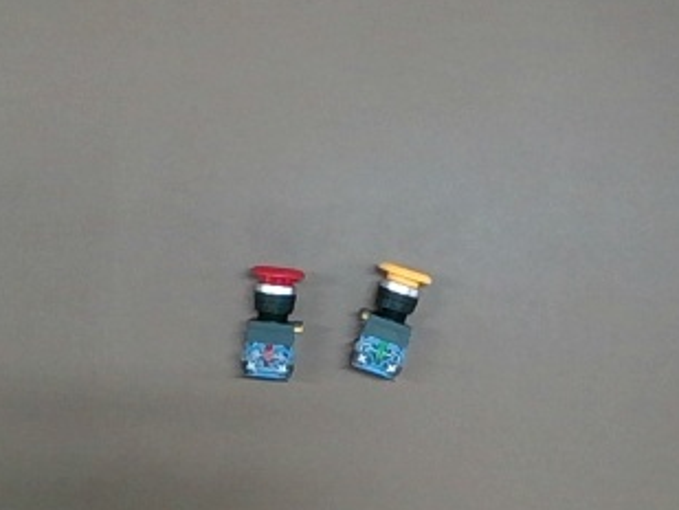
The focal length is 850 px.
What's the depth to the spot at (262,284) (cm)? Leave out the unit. 59.6
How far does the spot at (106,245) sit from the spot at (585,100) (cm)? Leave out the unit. 36.8
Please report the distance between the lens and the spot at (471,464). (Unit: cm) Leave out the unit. 61.7
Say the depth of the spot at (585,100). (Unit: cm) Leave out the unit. 62.8
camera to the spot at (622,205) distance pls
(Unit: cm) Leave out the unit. 62.6
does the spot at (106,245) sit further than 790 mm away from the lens Nope
